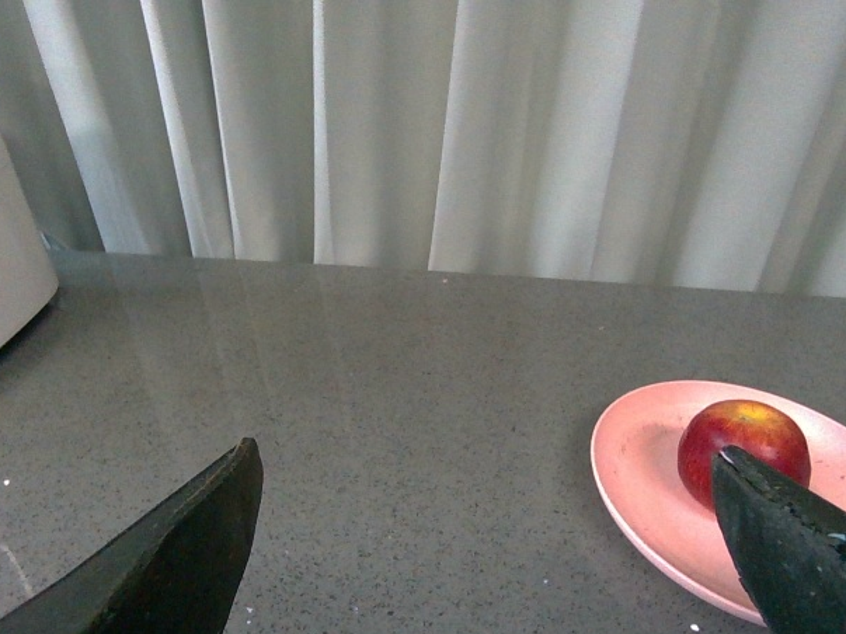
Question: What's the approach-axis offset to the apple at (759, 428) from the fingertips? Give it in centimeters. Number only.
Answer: 20.9

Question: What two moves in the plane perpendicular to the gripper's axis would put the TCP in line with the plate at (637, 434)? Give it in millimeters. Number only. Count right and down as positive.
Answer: [162, 223]

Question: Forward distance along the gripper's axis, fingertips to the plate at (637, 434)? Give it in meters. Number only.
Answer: 0.282

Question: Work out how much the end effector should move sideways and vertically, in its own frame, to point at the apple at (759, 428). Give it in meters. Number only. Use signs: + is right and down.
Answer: [0.206, 0.159]

